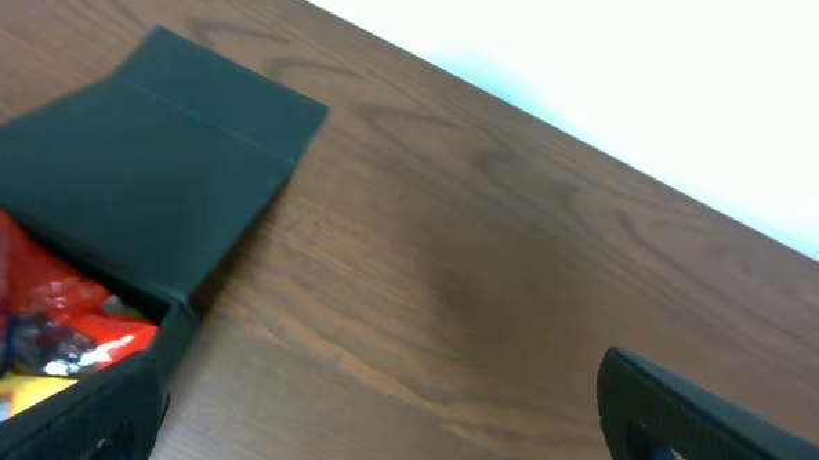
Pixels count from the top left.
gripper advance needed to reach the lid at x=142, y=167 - 26.5 cm.
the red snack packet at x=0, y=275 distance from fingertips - 30.3 cm.
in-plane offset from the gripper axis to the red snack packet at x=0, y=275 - Left 23.9 cm, down 7.9 cm.
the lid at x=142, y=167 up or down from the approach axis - Down.
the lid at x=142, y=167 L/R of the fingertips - Left.
